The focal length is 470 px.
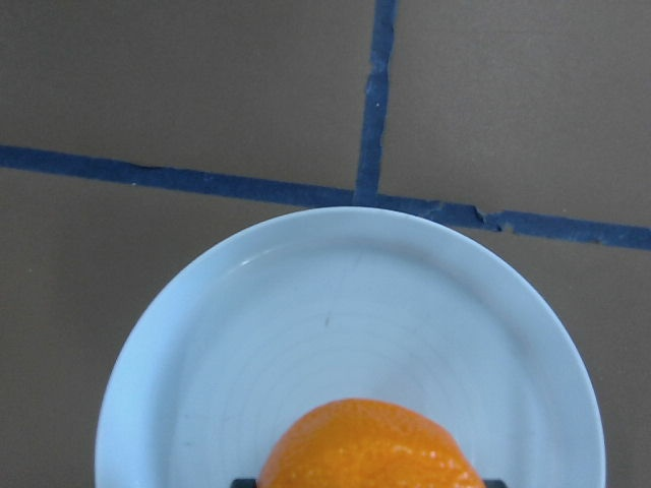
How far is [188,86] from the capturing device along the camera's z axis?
21.5 cm

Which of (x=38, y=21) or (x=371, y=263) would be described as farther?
(x=38, y=21)

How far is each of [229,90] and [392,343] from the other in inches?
5.28

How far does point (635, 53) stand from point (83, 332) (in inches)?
10.87

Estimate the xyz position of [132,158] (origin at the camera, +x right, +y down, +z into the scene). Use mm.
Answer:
(-87, -38, 212)

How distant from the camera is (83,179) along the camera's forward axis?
21.3cm

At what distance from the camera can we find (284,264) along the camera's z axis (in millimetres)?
198

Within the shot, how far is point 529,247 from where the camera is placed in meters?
0.205

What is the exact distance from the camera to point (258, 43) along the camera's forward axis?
216 millimetres

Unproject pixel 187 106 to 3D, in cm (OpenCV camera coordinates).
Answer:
(-6.3, -6.2, 21.4)

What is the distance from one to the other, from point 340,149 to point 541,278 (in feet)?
0.341

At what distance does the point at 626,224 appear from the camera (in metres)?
0.205

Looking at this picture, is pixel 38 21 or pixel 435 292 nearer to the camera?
pixel 435 292

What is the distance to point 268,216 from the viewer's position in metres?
0.210

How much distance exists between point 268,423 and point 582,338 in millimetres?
138

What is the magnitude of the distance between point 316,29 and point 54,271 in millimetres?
161

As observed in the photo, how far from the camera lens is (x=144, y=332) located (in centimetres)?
19.0

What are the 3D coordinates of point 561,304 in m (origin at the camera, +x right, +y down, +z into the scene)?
(0.101, 0.027, 0.201)

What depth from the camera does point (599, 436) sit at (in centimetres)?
18.7
